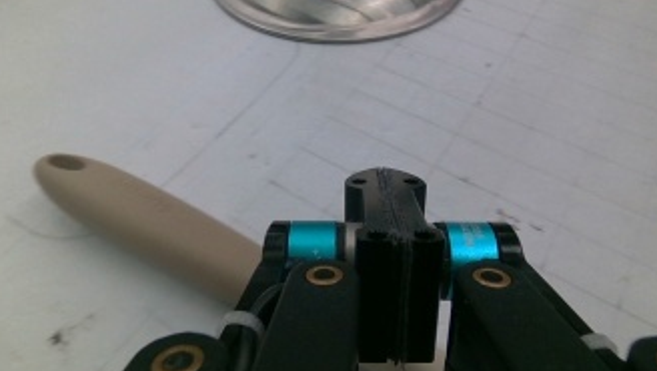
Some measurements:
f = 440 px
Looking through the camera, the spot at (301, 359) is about 1.8 in away.
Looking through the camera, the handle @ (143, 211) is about 5.2 in away.
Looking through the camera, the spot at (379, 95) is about 7.4 in away.
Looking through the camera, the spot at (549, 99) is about 7.3 in away.
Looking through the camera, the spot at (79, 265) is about 5.6 in away.
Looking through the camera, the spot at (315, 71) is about 7.8 in away.
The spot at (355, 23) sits 8.4 in from the camera.
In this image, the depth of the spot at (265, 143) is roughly 6.8 in.
